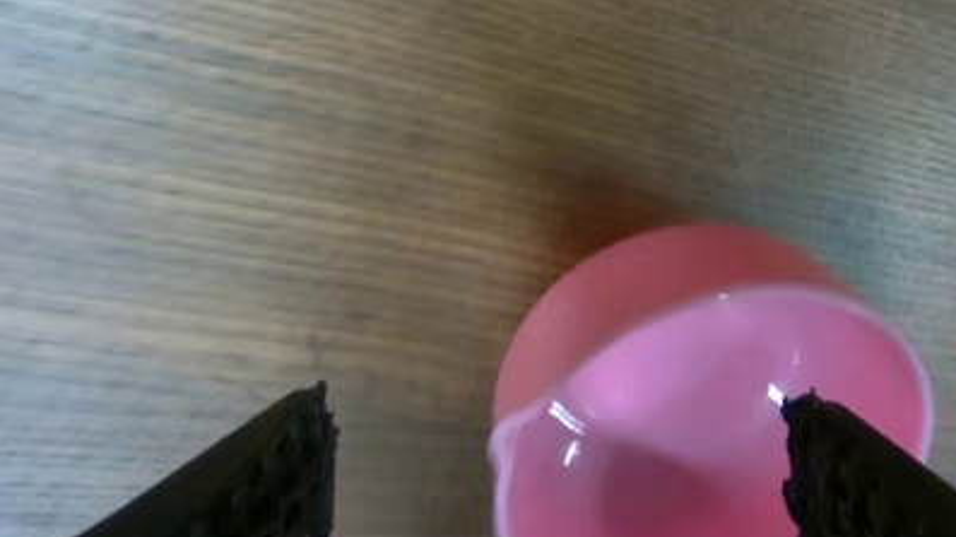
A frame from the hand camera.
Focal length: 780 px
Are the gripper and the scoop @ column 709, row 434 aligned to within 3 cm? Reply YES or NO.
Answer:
NO
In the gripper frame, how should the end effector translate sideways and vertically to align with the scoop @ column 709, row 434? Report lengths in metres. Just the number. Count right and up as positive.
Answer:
[0.027, -0.044]
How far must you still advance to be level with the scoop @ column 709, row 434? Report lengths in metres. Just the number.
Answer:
0.044
